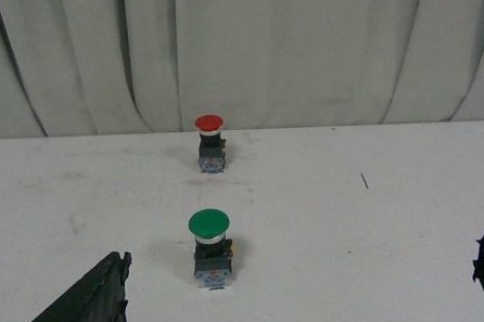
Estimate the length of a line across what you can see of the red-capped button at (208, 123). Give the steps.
Real size ≈ 3.6 cm
Edge pixels: (195, 125), (222, 121)
Size in pixels = √((222 − 195)² + (125 − 121)²) = 27 px
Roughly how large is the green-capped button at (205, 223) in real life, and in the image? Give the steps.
Real size ≈ 3.7 cm
Edge pixels: (189, 223), (229, 223)
Size in pixels = 229 − 189 = 40 px
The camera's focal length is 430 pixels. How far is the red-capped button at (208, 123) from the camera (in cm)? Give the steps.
Depth = focal length × real size ÷ size in pixels = 430 × 3.6 ÷ 27 = 57.3 cm
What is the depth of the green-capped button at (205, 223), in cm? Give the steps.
Depth = focal length × real size ÷ size in pixels = 430 × 3.7 ÷ 40 = 39.8 cm
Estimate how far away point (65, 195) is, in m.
0.572
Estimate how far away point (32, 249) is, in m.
0.486
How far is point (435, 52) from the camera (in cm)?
63.3
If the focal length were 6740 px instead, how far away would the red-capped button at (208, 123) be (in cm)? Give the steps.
Depth = focal length × real size ÷ size in pixels = 6740 × 3.6 ÷ 27 = 898.7 cm
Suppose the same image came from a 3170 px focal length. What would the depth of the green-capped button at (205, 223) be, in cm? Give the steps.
Depth = focal length × real size ÷ size in pixels = 3170 × 3.7 ÷ 40 = 293.2 cm
